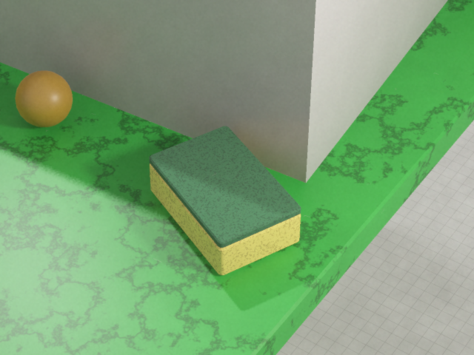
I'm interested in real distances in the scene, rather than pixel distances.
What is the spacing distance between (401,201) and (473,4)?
230mm

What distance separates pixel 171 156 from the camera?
3.114ft

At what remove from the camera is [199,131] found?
100.5 centimetres

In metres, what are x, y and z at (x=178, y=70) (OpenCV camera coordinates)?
(-0.042, -0.078, 0.975)

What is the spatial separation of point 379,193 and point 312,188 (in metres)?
0.05

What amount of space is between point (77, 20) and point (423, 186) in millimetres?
1124

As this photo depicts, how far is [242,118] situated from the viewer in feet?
3.19

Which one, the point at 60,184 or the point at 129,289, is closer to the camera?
the point at 129,289

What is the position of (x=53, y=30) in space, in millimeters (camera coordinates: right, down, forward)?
(-139, -112, 1020)

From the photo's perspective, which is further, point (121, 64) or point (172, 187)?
point (121, 64)

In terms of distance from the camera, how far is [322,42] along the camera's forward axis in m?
0.90

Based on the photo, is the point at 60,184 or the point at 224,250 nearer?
the point at 224,250

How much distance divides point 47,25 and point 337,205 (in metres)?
0.26

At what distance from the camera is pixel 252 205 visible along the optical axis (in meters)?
0.91

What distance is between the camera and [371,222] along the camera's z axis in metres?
0.96

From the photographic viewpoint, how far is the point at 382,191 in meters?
0.97

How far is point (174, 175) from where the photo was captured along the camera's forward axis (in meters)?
0.94
